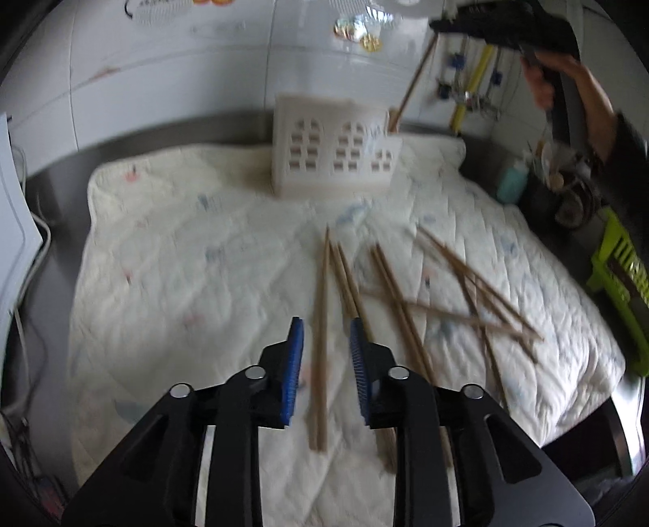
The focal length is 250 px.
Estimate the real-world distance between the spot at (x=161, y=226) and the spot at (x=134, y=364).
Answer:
188 millimetres
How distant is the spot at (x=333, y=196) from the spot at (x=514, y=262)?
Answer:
310 millimetres
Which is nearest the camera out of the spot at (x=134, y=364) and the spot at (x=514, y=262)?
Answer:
the spot at (x=134, y=364)
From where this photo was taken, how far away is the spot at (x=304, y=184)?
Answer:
337 millimetres
